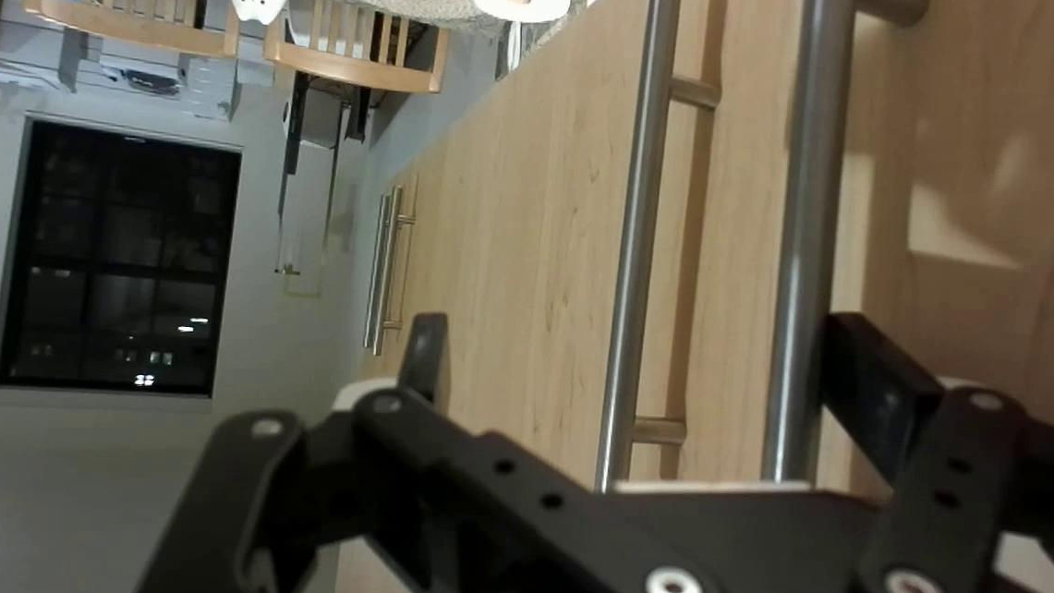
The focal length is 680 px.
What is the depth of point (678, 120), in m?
0.280
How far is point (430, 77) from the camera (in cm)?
183.4
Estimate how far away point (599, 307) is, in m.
0.324
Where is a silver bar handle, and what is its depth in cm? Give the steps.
Position in the image: (377, 271)
Edge pixels: (367, 348), (386, 195)
Size in the image = √((386 - 367)² + (348 - 195)²) = 154 px
True size ≈ 21.7 cm
Depth = focal length × true size / size in the image = 680 × 21.7 / 154 = 95.8 cm
